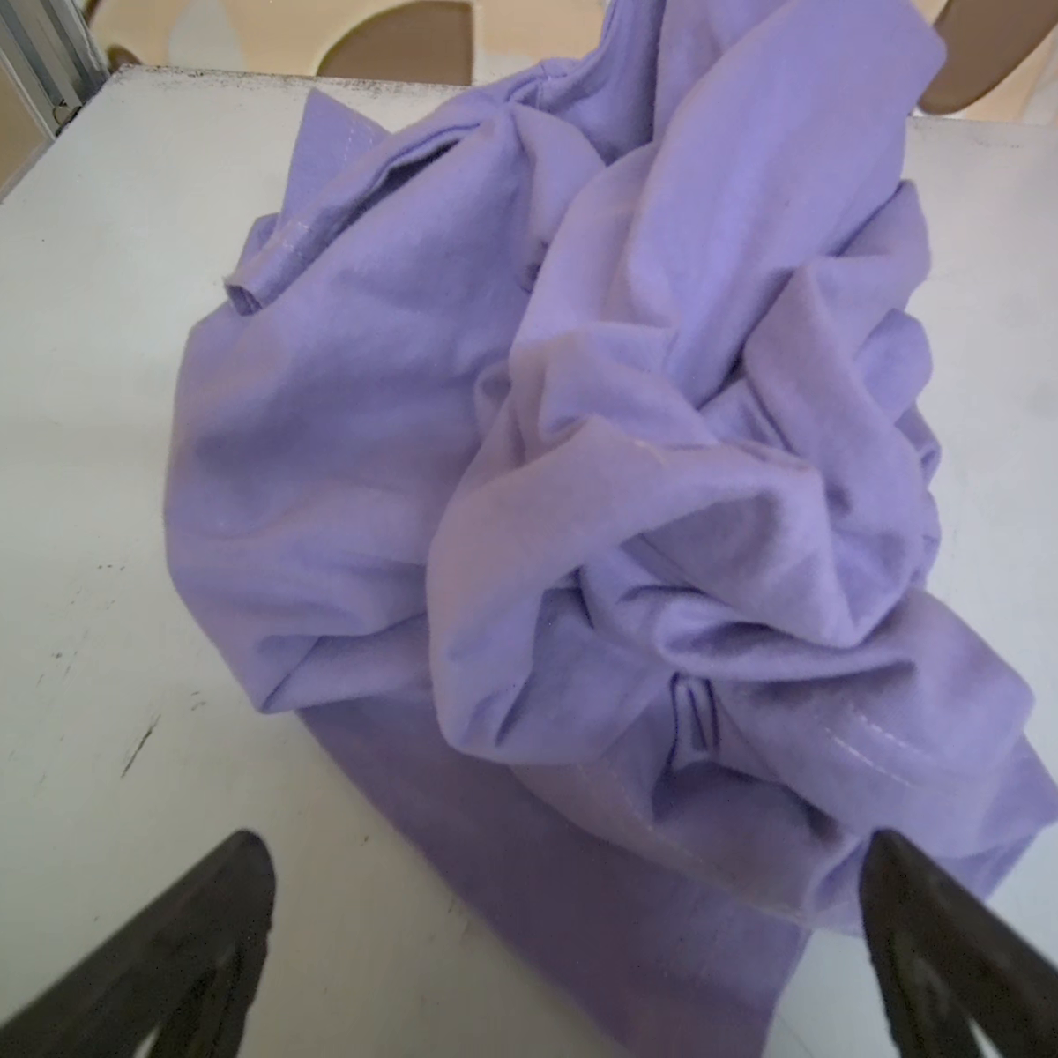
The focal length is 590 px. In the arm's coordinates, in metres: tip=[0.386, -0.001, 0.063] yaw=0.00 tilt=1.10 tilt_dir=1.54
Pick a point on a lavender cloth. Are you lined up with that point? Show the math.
Lavender cloth: pixel (551, 412)
Spot straight below the gripper: (551, 903)
Offset right in the picture ≈ -0.004 m
Offset up in the picture ≈ 0.062 m
Picture right, in the arm's axes = (cos(yaw), sin(yaw)) = (cos(0.00), sin(0.00)) = (1.000, 0.000)
Picture up, in the arm's axes = (-sin(yaw), cos(yaw)) = (0.000, 1.000)
Move = offset right * picture right + offset up * picture up = -0.004 * (1.000, 0.000) + 0.062 * (0.000, 1.000) = (-0.004, 0.062) m
New position = tip + move = (0.386, -0.001) + (-0.004, 0.062) = (0.382, 0.061) m
Length of the move = sqrt((-0.004)^2 + 0.062^2) = 0.062 m
Lined up (within 0.02 m)? 0.062 >= 0.02, so no
